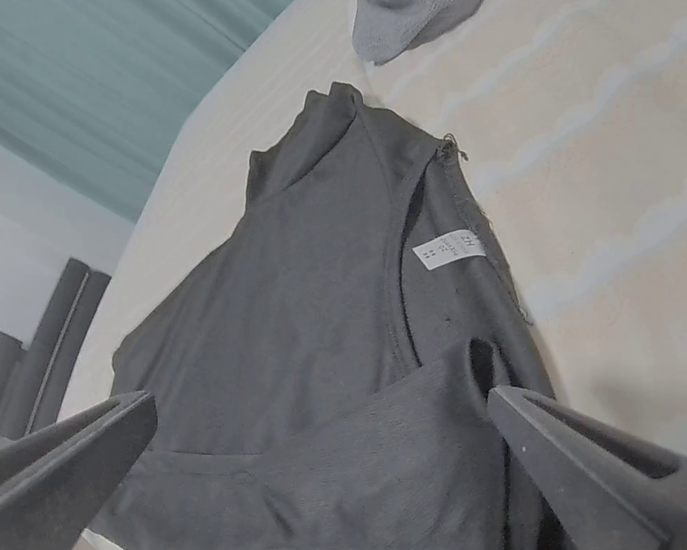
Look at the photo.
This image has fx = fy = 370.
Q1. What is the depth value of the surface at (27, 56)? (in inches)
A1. 52.3 inches

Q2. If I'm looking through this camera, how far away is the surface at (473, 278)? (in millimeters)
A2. 172 millimeters

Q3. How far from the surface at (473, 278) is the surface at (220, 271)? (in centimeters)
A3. 29.6 centimeters

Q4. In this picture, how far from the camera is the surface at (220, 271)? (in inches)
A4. 15.4 inches

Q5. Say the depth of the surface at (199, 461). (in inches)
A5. 10.8 inches

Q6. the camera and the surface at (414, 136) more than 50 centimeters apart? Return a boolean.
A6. false

